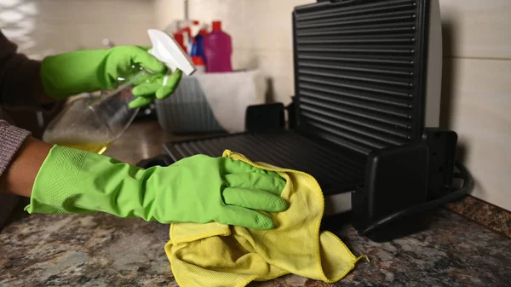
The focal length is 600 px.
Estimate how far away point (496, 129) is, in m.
0.682
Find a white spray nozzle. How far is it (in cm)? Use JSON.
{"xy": [169, 52], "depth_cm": 83.6}
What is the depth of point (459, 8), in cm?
70.4
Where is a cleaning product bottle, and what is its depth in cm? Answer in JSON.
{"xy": [218, 50], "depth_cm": 115.1}
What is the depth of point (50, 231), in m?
0.708
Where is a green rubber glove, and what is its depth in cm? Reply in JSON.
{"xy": [158, 189], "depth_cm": 62.5}
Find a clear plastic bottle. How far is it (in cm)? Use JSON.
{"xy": [94, 118], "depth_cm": 99.5}
